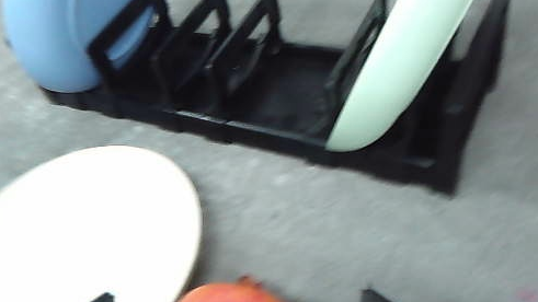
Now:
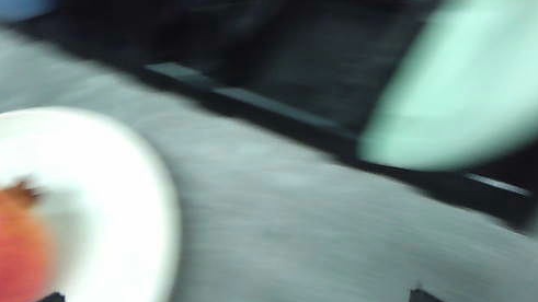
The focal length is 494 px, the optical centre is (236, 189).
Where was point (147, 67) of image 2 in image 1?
[177, 113]
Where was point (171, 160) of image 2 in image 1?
[194, 175]
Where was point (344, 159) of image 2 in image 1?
[317, 160]
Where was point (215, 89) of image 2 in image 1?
[221, 122]
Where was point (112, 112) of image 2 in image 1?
[148, 149]
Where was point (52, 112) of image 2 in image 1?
[106, 148]
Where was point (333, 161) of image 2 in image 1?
[309, 163]
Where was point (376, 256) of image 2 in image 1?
[342, 222]
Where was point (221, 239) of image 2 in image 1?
[232, 223]
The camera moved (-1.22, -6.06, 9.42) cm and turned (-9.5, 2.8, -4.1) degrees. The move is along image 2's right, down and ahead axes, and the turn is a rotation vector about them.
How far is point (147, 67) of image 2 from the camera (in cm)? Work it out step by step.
Same point in image 1: (177, 113)
Lens distortion: small
Without the rotation = (177, 113) rotated by (9.5, -2.8, 4.1) degrees = (158, 20)
Parallax in y = 20 − 67 = -47 px
Pixels from centre = 20 − 189 = -169 px
Depth = (focal length × move down − pixels from centre × move ahead) ÷ parallax = (494 × (-6.06) − (-169) × 9.42) ÷ (-47) = (-2993.64 − (-1591.98)) ÷ (-47) = -1401.66 ÷ (-47) = 29.8 cm
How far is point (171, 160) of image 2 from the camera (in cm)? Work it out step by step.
Same point in image 1: (194, 175)
Lens distortion: small
Without the rotation = (194, 175) rotated by (9.5, -2.8, 4.1) degrees = (173, 88)
Parallax in y = 88 − 160 = -72 px
Pixels from centre = 88 − 189 = -101 px
Depth = (focal length × move down − pixels from centre × move ahead) ÷ parallax = (494 × (-6.06) − (-101) × 9.42) ÷ (-72) = (-2993.64 − (-951.42)) ÷ (-72) = -2042.22 ÷ (-72) = 28.4 cm
